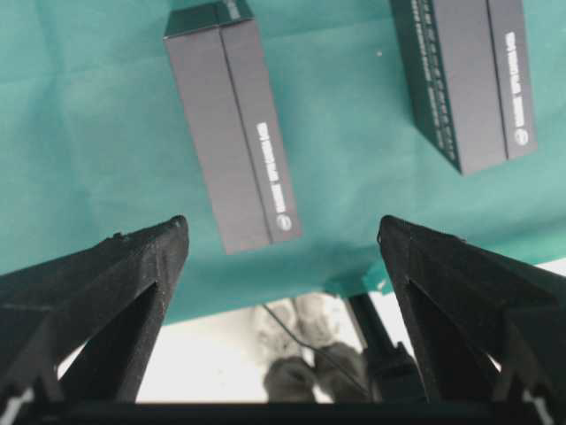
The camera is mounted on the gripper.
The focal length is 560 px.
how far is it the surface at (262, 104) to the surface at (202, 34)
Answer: 5.1 centimetres
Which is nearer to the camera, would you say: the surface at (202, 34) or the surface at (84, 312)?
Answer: The surface at (84, 312)
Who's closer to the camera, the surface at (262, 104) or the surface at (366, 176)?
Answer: The surface at (262, 104)
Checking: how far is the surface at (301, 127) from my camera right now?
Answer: 42.9 centimetres
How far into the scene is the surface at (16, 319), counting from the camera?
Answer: 9.3 centimetres
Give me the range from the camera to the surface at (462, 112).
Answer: 35.5 centimetres
